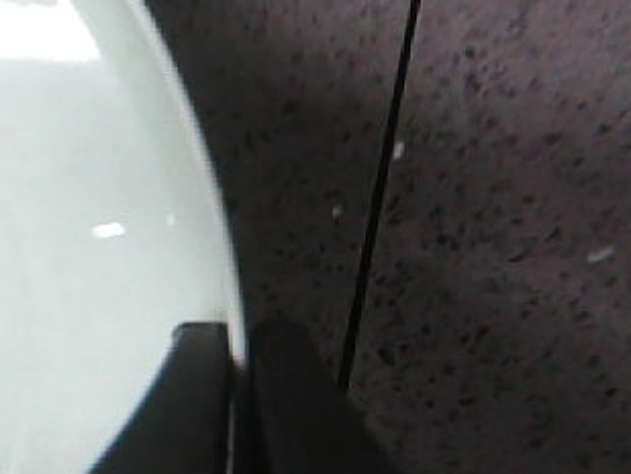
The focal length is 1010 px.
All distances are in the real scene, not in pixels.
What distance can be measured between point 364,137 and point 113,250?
69 mm

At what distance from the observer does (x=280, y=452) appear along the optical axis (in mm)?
89

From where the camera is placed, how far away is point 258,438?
0.098 m

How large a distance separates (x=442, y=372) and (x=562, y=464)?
2.6 cm

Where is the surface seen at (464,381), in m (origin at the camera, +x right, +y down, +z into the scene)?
(0.027, 0.026, 0.191)

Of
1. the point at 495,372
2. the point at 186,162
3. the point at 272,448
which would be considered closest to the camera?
the point at 272,448

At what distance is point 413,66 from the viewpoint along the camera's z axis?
198 mm

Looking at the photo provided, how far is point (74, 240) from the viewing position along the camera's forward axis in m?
0.144

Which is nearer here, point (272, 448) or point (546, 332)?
point (272, 448)

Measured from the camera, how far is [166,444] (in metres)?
0.089

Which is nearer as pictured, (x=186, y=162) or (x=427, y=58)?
(x=186, y=162)

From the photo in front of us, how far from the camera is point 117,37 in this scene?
0.140m

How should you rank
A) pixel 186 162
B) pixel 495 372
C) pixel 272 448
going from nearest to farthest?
1. pixel 272 448
2. pixel 186 162
3. pixel 495 372

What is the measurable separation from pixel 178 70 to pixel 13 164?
0.057 meters

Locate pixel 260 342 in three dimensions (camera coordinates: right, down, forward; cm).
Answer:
(-0.6, 1.1, 11.0)

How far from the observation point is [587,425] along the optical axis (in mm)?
191

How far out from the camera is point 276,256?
0.193m

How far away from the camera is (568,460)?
0.190 metres

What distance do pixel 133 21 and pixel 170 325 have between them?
0.042 metres

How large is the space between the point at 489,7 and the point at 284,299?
0.070m

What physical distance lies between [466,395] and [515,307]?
19mm

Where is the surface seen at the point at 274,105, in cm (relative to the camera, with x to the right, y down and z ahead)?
(-0.8, -2.6, 19.5)

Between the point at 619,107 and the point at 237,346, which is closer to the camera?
the point at 237,346
